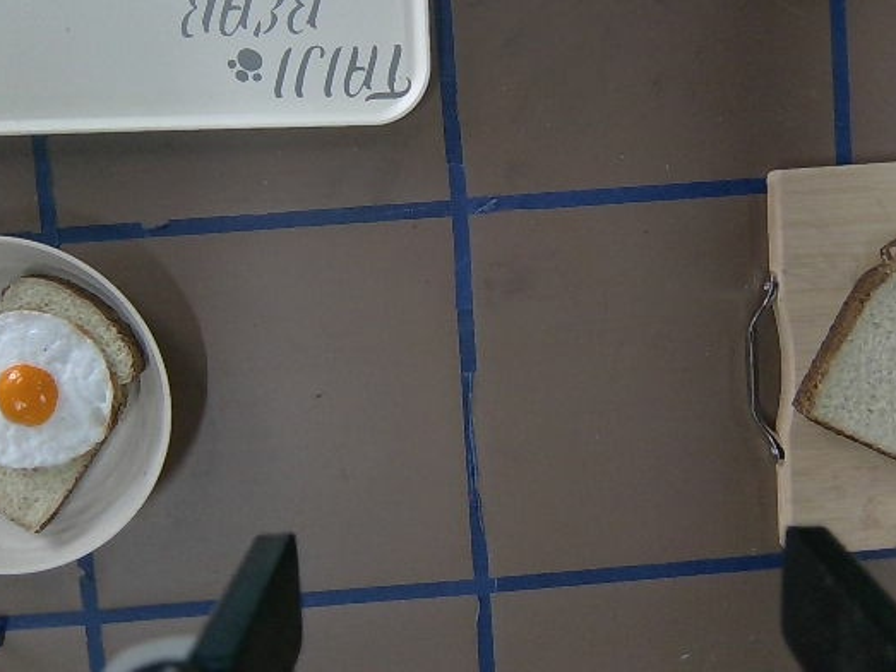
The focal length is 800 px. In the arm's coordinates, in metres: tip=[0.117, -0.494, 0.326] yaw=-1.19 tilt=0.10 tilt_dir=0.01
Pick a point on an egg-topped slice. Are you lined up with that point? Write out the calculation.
Egg-topped slice: pixel (33, 381)
Going straight down, the gripper lands at: (479, 344)
Error right in the image ≈ -0.254 m
Error up in the image ≈ -0.011 m
Image right, in the arm's axes = (cos(yaw), sin(yaw)) = (cos(-1.19), sin(-1.19)) = (0.372, -0.928)
Image up, in the arm's axes = (-sin(yaw), cos(yaw)) = (0.928, 0.372)
Move = error right · image right + error up · image up = -0.254 · (0.372, -0.928) + (-0.011) · (0.928, 0.372) = (-0.105, 0.232) m
Target = tip + move = (0.117, -0.494) + (-0.105, 0.232) = (0.012, -0.262) m
Length of the move = √((-0.105)² + 0.232²) = 0.255 m
Lined up (within 0.02 m)? 0.255 ≥ 0.02, so no
